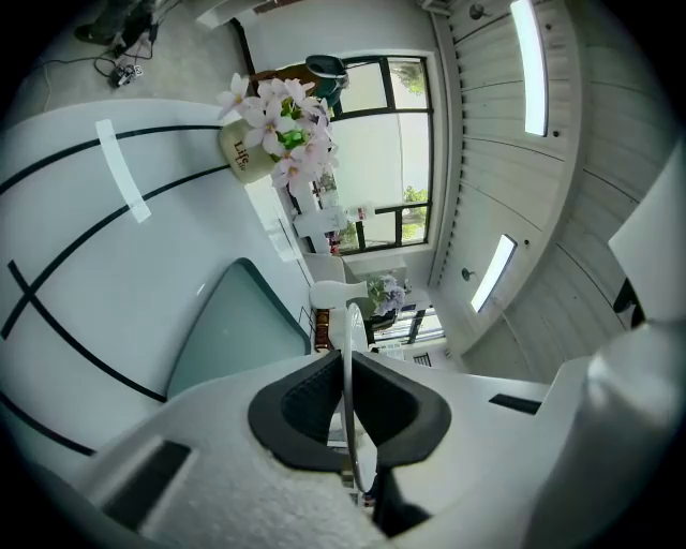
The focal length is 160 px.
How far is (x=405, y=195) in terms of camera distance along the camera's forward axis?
2860 millimetres

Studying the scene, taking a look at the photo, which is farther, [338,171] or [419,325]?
[419,325]

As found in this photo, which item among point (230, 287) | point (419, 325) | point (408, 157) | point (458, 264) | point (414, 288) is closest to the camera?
point (230, 287)

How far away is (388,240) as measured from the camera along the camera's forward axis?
140.50 inches

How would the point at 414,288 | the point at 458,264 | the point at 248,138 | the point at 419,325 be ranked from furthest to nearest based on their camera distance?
the point at 419,325 > the point at 414,288 > the point at 458,264 > the point at 248,138

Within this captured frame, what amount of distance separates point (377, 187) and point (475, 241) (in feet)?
6.429

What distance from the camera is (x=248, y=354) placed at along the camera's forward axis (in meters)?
0.225

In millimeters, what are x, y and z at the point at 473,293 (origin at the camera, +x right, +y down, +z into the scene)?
(2363, 386, 2454)

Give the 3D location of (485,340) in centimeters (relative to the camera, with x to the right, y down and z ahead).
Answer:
(242.1, 116.7, 210.5)

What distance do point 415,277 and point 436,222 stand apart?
1.489m

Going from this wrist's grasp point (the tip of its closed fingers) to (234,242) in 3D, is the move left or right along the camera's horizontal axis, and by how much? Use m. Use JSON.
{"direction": "left", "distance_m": 0.190}

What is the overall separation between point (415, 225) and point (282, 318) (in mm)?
3591

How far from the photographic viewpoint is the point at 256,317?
0.269 m

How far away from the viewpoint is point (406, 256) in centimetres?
346.0

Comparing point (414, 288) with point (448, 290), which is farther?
point (414, 288)

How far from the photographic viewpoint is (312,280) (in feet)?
2.054

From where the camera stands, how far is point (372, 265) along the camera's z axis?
3.286 meters

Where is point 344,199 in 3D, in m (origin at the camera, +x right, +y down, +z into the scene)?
(0.038, -1.372, 2.925)

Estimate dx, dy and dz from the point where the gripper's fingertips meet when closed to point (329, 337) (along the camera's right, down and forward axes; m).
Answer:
(-0.054, 0.175, 0.432)

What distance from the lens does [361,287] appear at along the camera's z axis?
0.553 meters

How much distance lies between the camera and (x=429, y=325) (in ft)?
19.190

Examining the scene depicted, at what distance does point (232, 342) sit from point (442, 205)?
3.494 m

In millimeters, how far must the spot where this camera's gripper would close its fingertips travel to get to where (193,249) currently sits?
219

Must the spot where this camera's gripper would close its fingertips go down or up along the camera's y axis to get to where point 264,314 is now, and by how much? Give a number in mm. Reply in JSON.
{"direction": "down", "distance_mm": 30}

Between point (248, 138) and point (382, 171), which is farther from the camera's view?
point (382, 171)

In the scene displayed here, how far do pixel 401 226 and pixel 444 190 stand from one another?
44.43 inches

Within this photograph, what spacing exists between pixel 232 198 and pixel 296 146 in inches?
5.64
